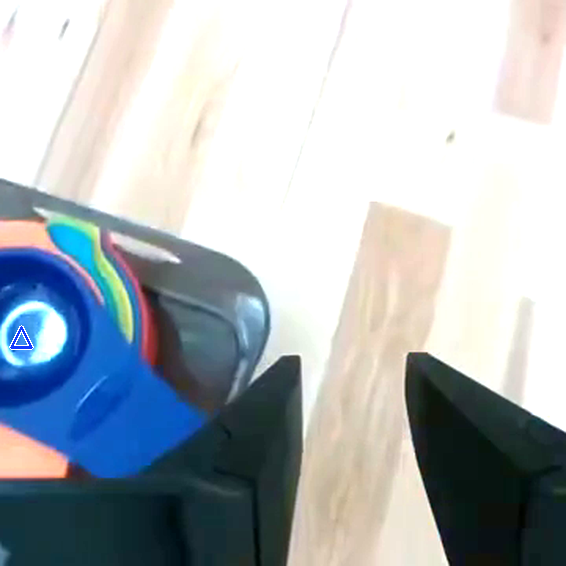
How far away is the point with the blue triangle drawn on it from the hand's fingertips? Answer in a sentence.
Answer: Straight-line range from the fingertips to the point with the blue triangle drawn on it: 12.4 cm.
